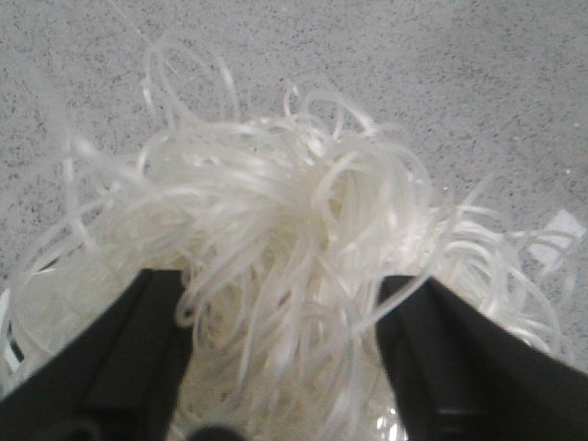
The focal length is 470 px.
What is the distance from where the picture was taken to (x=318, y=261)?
0.11m

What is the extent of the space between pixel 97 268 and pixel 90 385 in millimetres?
80

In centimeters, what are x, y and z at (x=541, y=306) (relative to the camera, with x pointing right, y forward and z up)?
(12.9, 25.0, -4.5)

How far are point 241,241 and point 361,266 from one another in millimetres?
30

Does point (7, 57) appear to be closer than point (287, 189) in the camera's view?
No

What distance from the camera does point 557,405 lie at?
67mm

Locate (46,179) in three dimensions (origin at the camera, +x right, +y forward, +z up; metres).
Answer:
(-0.119, 0.227, 0.020)

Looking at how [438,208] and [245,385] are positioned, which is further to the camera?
[438,208]

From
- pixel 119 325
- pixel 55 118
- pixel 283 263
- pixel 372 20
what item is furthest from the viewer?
pixel 372 20

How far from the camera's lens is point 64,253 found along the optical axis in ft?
0.66

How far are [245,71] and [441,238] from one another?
0.611ft

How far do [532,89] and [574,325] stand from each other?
162 millimetres

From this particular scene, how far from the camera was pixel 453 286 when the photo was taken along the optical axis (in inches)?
6.23

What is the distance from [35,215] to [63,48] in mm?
104

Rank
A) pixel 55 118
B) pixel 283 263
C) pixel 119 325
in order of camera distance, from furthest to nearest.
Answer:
1. pixel 55 118
2. pixel 283 263
3. pixel 119 325

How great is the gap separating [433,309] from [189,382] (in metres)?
0.06

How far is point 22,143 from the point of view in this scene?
232 mm

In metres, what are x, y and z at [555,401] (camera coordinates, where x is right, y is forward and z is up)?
(0.037, 0.068, -0.025)

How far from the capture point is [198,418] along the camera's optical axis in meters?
0.11

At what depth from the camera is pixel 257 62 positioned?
284 millimetres

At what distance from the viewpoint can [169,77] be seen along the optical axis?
10.53 inches

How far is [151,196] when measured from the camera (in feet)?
0.45

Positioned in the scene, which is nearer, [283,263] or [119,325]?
[119,325]
